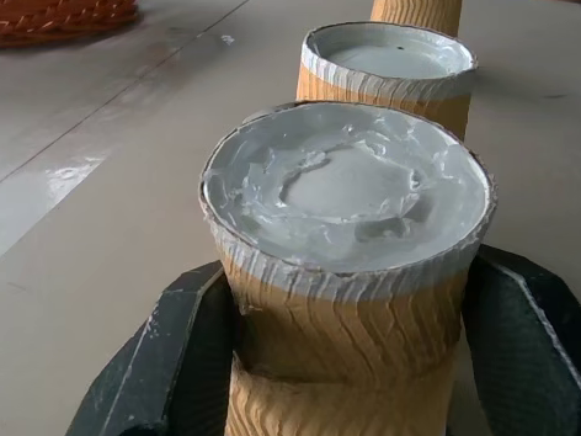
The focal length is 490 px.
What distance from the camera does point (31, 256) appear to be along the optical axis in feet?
0.61

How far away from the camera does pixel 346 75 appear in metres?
0.13

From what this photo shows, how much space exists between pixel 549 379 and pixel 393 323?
24 mm

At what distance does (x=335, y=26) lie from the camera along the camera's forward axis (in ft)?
0.54

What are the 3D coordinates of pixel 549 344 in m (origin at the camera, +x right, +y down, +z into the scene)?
(0.035, 0.017, 0.063)

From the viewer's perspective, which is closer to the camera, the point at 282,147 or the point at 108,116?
the point at 282,147

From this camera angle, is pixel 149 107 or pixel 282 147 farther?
pixel 149 107

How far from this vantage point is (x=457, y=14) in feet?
1.06

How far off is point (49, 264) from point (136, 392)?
141mm

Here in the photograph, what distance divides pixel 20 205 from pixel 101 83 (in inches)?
5.24

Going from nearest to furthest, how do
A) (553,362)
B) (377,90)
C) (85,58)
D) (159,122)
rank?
(553,362) → (377,90) → (159,122) → (85,58)

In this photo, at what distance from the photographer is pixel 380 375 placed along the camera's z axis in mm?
85

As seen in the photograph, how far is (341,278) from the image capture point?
74 millimetres

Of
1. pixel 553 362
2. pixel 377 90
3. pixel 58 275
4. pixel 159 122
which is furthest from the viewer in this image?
pixel 159 122

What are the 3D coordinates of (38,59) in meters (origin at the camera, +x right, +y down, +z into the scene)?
(-0.175, -0.110, 0.346)

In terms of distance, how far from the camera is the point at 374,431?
0.303ft

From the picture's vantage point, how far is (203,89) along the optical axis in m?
0.32

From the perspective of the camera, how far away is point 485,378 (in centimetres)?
8.4

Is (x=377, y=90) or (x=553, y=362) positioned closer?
(x=553, y=362)

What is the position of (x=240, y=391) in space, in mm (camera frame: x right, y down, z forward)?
(-10, 35, 97)

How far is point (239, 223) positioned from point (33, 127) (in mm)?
233

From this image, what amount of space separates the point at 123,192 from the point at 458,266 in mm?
178

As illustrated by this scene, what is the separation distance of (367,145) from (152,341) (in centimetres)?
6.1
